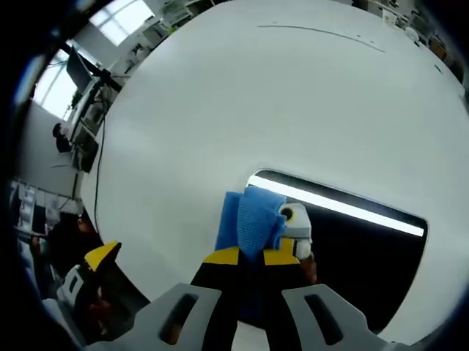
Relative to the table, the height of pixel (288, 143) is 0.0 centimeters.
